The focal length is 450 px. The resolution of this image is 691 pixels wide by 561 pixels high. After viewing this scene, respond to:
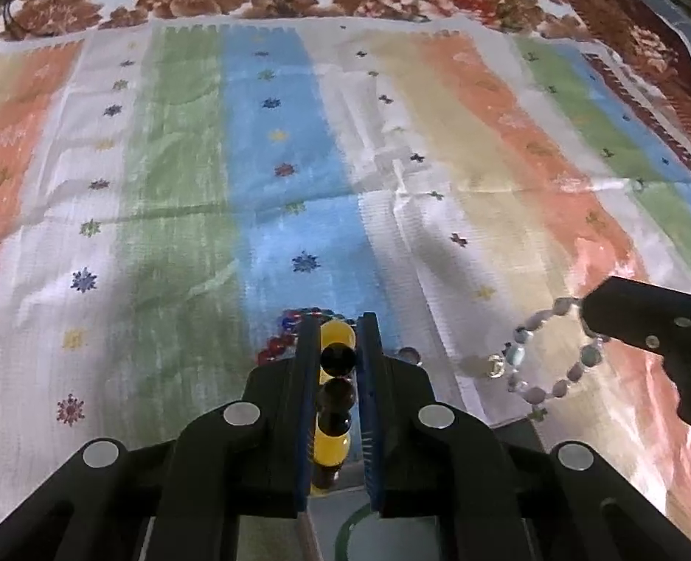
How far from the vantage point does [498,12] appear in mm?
758

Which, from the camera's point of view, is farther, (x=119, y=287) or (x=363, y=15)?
(x=363, y=15)

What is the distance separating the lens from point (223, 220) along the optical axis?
390mm

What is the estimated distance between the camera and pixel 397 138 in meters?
0.489

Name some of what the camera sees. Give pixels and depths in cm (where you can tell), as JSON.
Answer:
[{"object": "small open box", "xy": [389, 552], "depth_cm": 25.0}, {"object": "pale bead bracelet", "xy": [547, 349]}]

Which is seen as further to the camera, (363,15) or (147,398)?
(363,15)

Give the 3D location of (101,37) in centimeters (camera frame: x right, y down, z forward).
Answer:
(-37.7, -35.9, 54.7)

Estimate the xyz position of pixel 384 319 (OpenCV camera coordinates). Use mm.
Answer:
(31, 31, 356)

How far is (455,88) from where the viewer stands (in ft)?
1.916

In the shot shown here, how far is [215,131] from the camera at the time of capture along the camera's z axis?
1.500 ft

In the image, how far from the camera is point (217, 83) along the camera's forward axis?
0.505 meters

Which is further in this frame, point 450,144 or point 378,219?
point 450,144

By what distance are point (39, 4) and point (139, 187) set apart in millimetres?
560

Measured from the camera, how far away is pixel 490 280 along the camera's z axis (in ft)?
1.266

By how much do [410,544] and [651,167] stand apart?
620 millimetres

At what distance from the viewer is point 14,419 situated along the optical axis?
24.7 centimetres

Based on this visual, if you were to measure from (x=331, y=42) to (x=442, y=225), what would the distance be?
1.237 ft

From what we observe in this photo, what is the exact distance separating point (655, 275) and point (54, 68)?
817 millimetres
